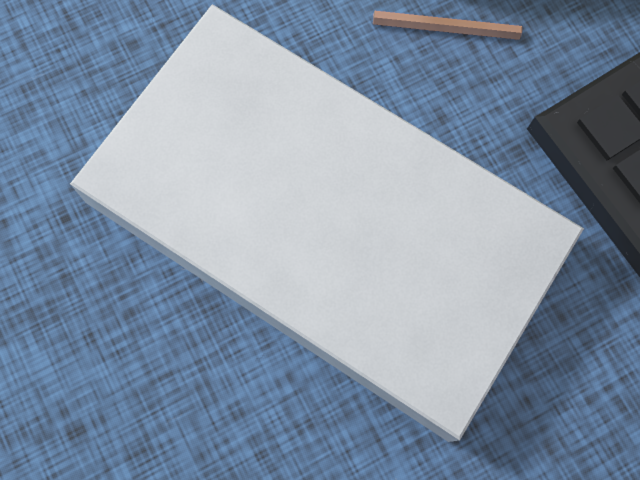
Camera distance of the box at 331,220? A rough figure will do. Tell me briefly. 24 cm, roughly.
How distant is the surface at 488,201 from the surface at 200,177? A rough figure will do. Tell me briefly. I'd say 9 cm.
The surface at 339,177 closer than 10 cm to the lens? No.
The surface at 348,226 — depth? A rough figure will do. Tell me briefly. Somewhere near 24 cm.
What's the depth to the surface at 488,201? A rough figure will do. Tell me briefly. 25 cm from the camera.
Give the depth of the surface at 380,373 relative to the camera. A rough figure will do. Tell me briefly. 23 cm.
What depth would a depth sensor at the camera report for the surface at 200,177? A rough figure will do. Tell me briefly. About 25 cm from the camera.
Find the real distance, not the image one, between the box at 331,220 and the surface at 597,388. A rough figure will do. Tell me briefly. I get 10 cm.
